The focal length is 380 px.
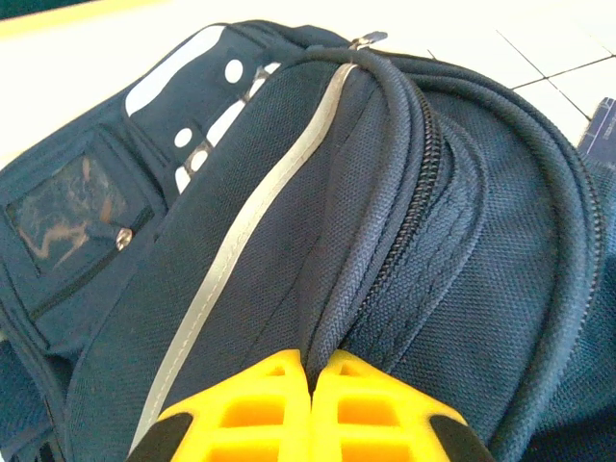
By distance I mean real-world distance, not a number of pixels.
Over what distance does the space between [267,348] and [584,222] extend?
3.51 inches

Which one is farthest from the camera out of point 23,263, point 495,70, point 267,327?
point 495,70

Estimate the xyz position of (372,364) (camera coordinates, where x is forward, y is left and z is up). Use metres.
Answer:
(0.090, -0.016, -0.031)

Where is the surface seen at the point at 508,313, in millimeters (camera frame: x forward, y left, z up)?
(89, -48, -19)

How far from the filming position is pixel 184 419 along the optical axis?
6.3 cm

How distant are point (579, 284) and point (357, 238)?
5.3 centimetres

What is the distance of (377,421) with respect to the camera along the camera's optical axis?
73 millimetres

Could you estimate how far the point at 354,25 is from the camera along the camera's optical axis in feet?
1.423

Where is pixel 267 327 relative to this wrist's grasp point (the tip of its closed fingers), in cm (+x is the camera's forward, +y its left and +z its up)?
(1.9, 1.3, 0.6)

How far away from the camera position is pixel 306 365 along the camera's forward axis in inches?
3.24

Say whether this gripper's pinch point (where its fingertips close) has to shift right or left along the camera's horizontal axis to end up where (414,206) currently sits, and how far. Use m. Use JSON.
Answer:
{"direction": "right", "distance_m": 0.024}

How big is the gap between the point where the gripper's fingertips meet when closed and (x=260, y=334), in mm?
26

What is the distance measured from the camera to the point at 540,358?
84 millimetres

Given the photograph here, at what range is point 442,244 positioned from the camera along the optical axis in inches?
3.64

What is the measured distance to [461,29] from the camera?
47.8cm

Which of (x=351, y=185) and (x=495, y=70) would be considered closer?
(x=351, y=185)

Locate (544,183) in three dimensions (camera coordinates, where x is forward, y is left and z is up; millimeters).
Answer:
(100, -63, 13)

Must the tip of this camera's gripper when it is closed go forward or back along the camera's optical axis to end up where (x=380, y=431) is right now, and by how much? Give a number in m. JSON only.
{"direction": "back", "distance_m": 0.034}

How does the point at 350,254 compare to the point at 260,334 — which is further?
the point at 260,334

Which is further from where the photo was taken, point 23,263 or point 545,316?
point 23,263

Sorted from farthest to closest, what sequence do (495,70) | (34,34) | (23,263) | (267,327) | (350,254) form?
(495,70), (34,34), (23,263), (267,327), (350,254)

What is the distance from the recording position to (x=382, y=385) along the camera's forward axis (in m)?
0.074

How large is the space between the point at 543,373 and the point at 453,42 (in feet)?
1.592

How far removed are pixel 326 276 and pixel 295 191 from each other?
0.040 meters

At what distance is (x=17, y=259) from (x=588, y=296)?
0.330 metres

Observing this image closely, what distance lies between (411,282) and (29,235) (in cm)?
30.2

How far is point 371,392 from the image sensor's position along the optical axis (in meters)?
0.072
